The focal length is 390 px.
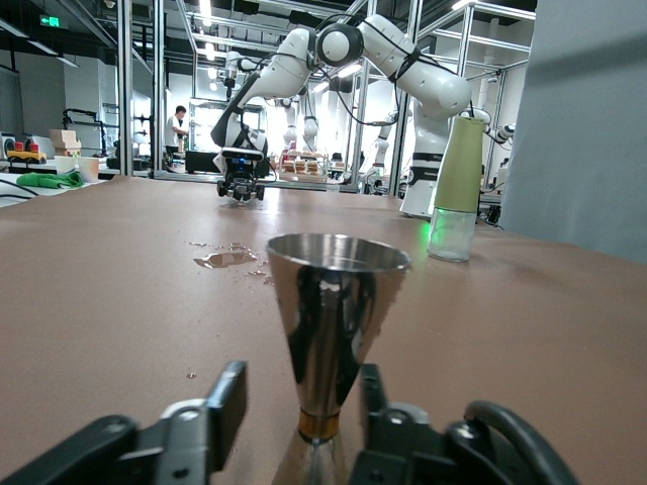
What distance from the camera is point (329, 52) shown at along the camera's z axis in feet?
3.14

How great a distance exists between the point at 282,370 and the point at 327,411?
12.9 centimetres

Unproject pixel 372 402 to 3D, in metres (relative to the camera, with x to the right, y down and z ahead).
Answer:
(0.015, 0.052, 0.130)

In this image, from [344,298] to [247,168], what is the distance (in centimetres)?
103.1

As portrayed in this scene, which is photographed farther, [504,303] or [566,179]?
[566,179]

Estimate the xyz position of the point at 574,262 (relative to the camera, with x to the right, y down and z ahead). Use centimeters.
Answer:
(46.0, 2.9, 72.0)

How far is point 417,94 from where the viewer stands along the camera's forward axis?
1.03m

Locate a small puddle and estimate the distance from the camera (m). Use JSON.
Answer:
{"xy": [227, 258], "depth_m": 0.550}

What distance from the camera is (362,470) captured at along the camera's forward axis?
0.294 feet

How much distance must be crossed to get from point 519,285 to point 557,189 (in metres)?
1.39

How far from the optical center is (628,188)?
137.5cm

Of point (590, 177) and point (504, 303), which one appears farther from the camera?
point (590, 177)

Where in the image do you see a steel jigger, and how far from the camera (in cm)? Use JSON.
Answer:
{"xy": [336, 293], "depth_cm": 12.6}

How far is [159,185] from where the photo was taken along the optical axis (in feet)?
4.68

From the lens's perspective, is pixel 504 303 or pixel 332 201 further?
pixel 332 201

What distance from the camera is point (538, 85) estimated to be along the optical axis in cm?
179.7

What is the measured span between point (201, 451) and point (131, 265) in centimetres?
42.9

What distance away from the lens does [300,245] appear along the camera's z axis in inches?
6.50

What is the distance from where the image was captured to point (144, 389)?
0.24 metres
